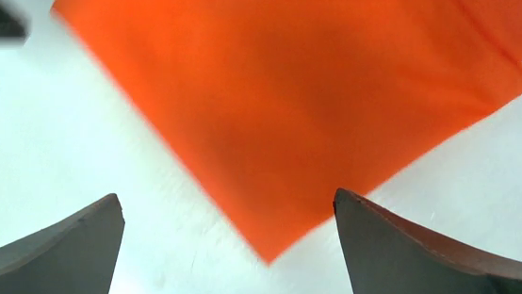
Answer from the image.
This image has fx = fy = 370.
(1) The orange shirt at x=307, y=68 is how far from the camera, in centimetres? Round it.
Solution: 23 cm
(2) how much left or right till im lined up with the orange shirt at x=307, y=68
Measure in centimetres. Round it.
Solution: 5 cm to the right
